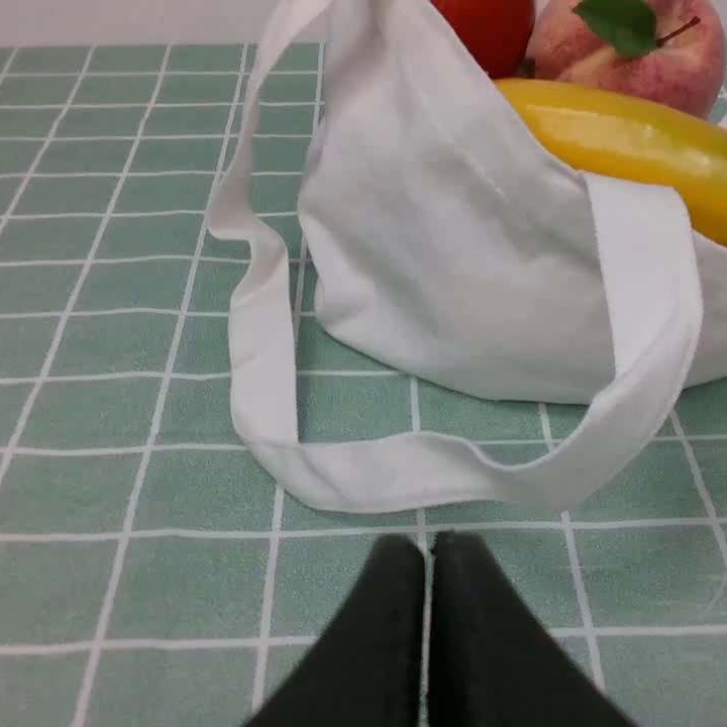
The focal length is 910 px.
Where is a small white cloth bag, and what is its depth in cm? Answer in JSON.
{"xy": [524, 279], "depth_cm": 28.5}
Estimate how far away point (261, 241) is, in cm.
38.1
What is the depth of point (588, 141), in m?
0.276
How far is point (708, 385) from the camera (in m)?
0.344
